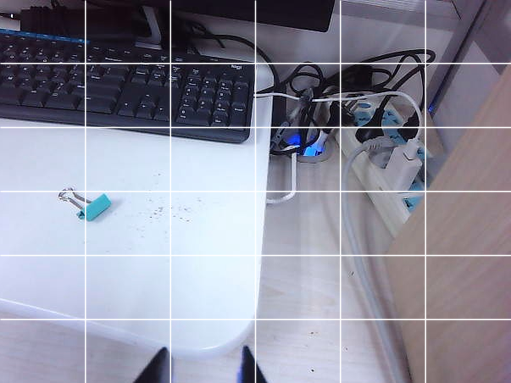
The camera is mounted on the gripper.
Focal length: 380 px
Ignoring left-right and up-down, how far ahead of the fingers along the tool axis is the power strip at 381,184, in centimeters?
33.6 cm.
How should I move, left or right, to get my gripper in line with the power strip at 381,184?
Right.
